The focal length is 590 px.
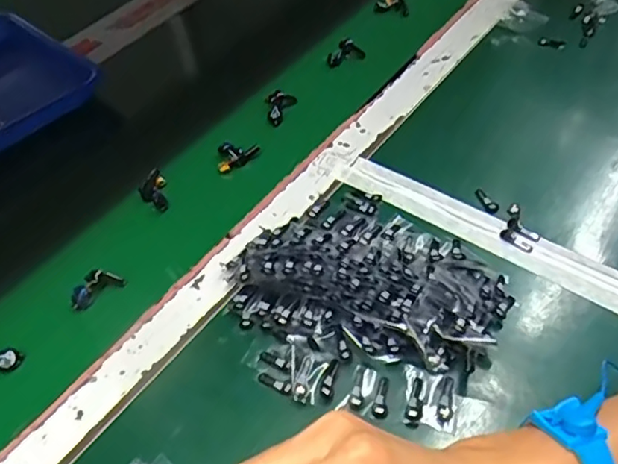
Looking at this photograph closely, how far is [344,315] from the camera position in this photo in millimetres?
417

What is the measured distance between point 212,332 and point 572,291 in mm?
267

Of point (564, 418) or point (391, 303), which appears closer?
point (564, 418)

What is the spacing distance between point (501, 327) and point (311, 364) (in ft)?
0.448

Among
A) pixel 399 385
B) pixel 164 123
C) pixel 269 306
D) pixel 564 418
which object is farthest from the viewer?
pixel 164 123

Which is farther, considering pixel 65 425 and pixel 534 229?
pixel 534 229

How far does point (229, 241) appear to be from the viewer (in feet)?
1.624

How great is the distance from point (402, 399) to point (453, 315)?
0.064 meters

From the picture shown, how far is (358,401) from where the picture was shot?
1.285 feet

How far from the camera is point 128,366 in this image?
424mm

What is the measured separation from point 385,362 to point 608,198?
0.246 m

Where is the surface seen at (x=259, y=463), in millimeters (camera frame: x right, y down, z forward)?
(-22, 102, 260)

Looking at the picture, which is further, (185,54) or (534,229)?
(185,54)

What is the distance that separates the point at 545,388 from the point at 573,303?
0.238ft

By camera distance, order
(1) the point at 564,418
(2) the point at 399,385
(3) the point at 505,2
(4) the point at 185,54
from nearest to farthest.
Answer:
(1) the point at 564,418 < (2) the point at 399,385 < (3) the point at 505,2 < (4) the point at 185,54

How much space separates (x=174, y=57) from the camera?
4.442 ft

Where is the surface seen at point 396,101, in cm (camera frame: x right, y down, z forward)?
(8.7, -13.0, 58.4)

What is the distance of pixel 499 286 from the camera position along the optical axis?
1.422 ft

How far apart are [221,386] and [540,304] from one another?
238 millimetres

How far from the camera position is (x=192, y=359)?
0.424 meters

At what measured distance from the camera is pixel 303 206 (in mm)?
510

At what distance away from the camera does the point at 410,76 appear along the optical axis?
613mm

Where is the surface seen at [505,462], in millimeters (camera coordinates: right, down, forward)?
(96, 113, 290)
